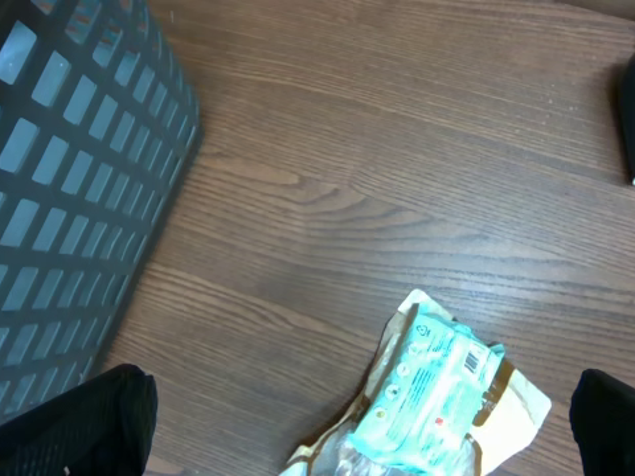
Is the separation between the surface at column 484, row 226 and the camera under 20 inches?
yes
If you stretched a string from the surface at column 152, row 198 straight to the surface at column 262, row 349, how long would it be? (Unit: inches)
6.4 inches
Can you estimate how far the surface at column 351, row 172 is from the surface at column 287, row 180? (Unit: inches)
2.5 inches
the surface at column 237, row 355 further than 8.6 inches from cam
yes
